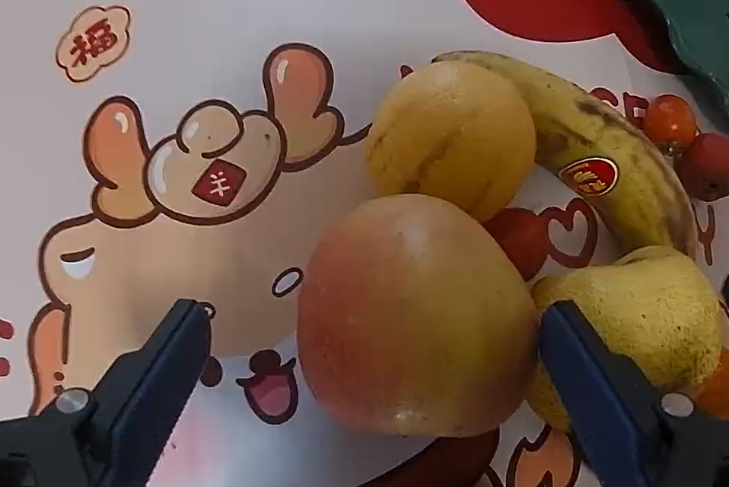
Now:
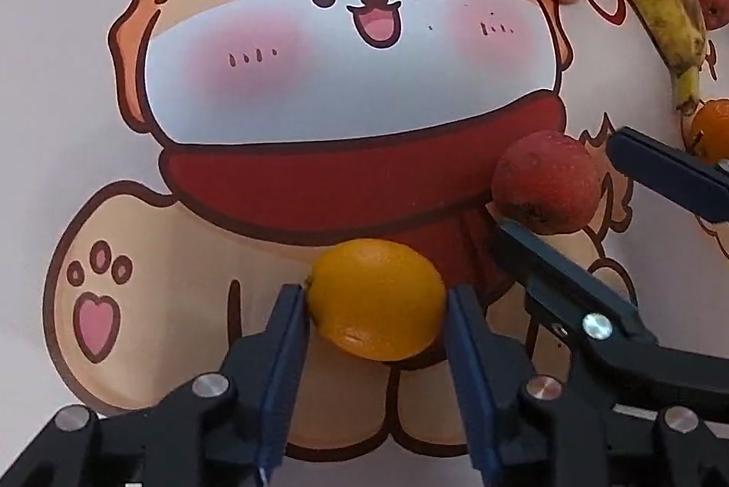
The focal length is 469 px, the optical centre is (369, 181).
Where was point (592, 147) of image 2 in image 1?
[530, 453]
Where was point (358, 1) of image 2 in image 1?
[247, 370]
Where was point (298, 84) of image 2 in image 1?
[203, 475]
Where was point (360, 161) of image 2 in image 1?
out of view
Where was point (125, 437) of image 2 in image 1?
on the gripper
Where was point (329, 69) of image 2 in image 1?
[229, 457]
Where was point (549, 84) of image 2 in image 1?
hidden
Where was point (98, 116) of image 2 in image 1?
out of view
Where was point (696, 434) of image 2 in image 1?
on the gripper
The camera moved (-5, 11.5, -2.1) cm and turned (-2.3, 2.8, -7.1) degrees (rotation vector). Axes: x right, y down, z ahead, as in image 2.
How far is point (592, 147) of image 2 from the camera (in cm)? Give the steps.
Match in image 1: (530, 453)
Lens distortion: too large to triangulate
Depth ≈ 17.4 cm
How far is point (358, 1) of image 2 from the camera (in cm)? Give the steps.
Match in image 1: (247, 370)
Lens distortion: too large to triangulate
Depth ≈ 16.1 cm
